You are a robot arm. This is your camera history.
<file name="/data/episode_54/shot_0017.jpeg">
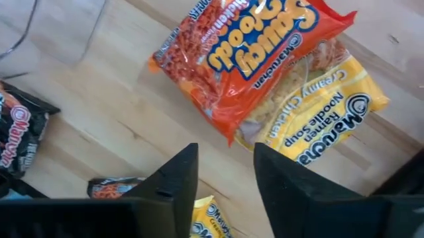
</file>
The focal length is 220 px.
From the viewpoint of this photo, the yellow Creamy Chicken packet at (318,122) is 7.9in away.
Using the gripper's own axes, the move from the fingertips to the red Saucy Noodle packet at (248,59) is 0.8in to the right, 1.5in up and 3.3in forward.
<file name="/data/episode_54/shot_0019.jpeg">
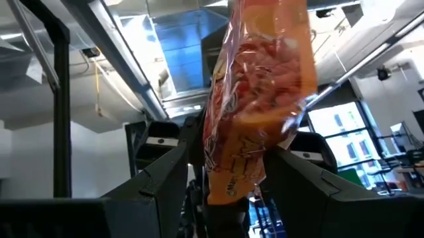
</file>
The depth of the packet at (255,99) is 3.5in.
